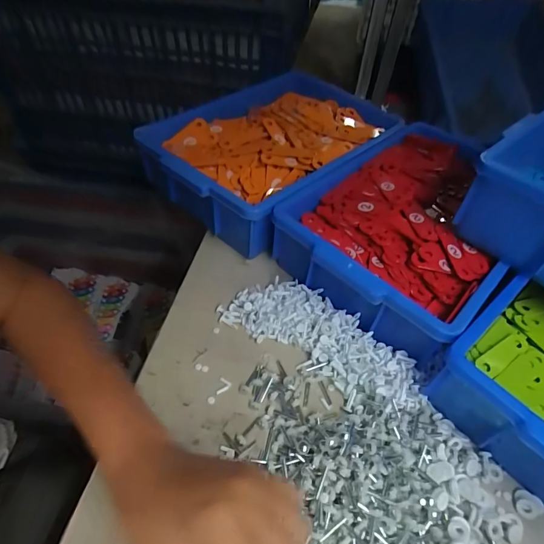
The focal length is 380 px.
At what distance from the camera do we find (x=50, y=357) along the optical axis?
0.342m

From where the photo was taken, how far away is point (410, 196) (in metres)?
0.489

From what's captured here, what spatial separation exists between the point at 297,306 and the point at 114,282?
93.0cm

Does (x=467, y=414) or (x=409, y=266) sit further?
(x=409, y=266)

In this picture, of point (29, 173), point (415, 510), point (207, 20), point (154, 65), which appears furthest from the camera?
point (29, 173)

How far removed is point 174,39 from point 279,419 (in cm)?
78.7

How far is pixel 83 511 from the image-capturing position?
0.309 m

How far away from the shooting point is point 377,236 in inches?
17.91

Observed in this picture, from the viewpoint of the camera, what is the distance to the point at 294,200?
0.467 m

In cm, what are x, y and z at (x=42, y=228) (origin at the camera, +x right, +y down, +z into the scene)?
(-68.3, -13.1, 111.8)

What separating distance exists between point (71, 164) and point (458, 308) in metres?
1.119

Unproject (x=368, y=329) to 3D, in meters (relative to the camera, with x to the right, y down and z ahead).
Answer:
(0.111, 0.066, 0.431)

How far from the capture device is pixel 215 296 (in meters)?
0.464

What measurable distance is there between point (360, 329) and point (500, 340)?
14.8cm

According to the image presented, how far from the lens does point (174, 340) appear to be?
0.422m

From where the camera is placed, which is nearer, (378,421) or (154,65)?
(378,421)

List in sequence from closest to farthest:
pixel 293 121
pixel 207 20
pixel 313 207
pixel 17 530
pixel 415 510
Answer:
pixel 415 510 → pixel 17 530 → pixel 313 207 → pixel 293 121 → pixel 207 20

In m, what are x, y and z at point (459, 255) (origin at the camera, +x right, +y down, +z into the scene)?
(0.214, -0.018, 0.428)

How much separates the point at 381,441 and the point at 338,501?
0.215 ft

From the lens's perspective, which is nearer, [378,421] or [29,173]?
[378,421]

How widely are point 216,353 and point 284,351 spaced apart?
7.7cm

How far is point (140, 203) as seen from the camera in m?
1.032

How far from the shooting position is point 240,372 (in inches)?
16.02
